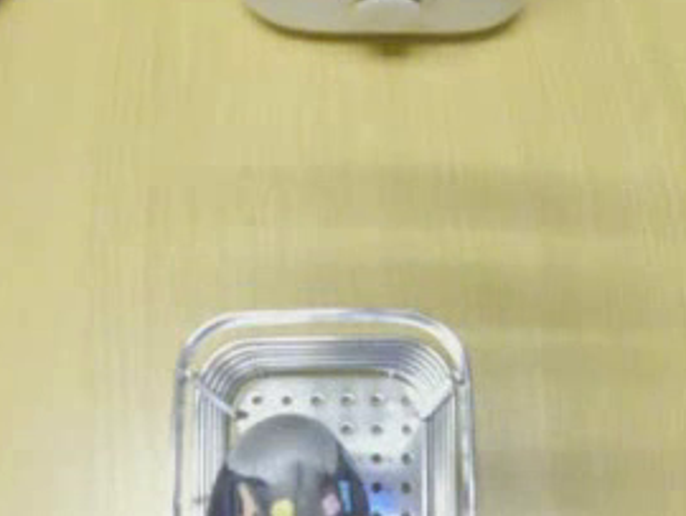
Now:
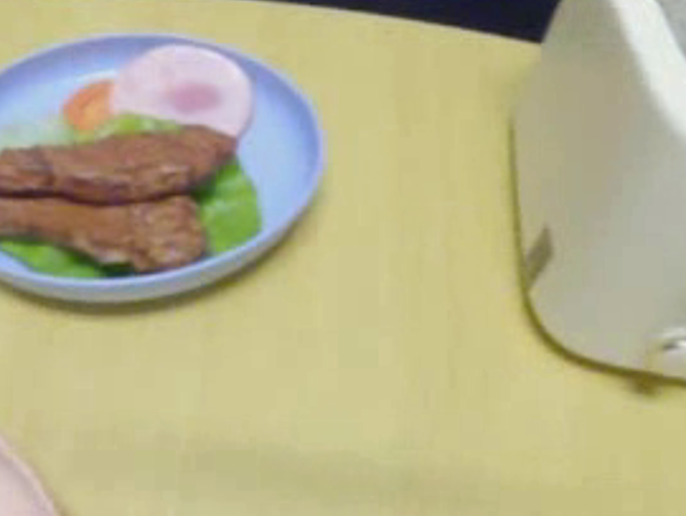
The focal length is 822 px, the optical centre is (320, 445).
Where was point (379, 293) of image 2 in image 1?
[85, 21]
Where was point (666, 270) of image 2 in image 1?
out of view
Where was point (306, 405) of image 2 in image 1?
[7, 142]
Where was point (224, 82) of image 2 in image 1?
out of view
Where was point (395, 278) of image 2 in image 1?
[102, 3]
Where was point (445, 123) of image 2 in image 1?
out of view
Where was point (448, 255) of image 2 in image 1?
out of view
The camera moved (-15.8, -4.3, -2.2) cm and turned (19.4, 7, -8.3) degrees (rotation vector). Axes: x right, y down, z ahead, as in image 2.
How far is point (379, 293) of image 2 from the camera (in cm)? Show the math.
In image 1: (85, 21)
Lens distortion: too large to triangulate
Depth by eye ≈ 39.6 cm
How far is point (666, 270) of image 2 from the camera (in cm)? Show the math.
In image 1: out of view, so can't triangulate
Depth by eye ≈ 31.4 cm
